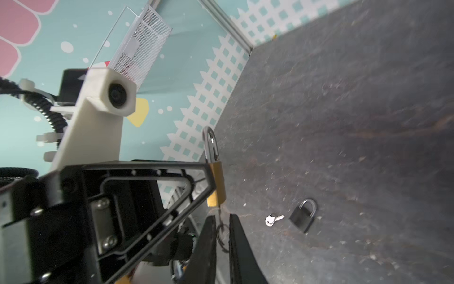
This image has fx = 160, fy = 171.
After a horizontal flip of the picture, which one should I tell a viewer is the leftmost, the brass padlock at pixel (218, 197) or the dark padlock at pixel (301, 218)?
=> the dark padlock
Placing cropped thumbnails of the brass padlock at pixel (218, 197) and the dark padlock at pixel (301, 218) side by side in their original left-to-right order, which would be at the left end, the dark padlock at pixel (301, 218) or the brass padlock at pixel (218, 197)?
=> the brass padlock
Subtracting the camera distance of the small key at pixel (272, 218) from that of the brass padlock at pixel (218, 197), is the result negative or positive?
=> negative
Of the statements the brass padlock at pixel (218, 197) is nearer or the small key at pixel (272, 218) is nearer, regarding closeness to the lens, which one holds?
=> the brass padlock is nearer
